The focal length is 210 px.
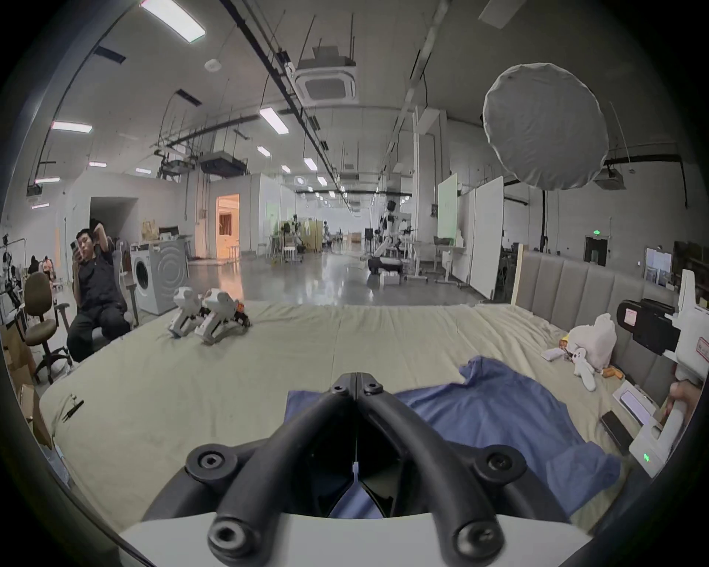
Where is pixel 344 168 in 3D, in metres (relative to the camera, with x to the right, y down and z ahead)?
(-0.412, -4.492, 7.379)

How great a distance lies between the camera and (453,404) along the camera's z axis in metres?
0.399

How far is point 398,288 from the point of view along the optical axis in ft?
11.153

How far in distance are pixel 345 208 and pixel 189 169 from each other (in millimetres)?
5863

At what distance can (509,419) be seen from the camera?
1.058ft

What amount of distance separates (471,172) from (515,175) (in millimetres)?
6400

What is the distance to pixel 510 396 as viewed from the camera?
1.269ft

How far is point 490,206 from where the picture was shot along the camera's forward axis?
249.4 cm

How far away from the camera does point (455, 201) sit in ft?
11.268

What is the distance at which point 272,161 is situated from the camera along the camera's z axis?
641.5cm

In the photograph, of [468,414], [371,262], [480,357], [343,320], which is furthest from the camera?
[371,262]

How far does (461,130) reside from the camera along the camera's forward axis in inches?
200.84

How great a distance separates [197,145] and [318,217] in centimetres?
513.7

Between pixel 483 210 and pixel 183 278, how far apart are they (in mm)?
4309

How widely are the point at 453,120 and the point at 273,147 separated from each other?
6135mm

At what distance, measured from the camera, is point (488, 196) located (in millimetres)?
2526

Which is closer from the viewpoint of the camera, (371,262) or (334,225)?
(371,262)

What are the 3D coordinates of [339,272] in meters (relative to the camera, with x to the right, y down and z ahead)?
(-0.324, -0.246, 4.504)

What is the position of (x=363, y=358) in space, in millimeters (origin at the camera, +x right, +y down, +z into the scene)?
(27, 225, 609)

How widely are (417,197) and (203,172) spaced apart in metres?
7.199

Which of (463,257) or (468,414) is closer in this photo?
(468,414)

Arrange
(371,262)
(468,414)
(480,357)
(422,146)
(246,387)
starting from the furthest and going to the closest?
(422,146) → (371,262) → (480,357) → (246,387) → (468,414)
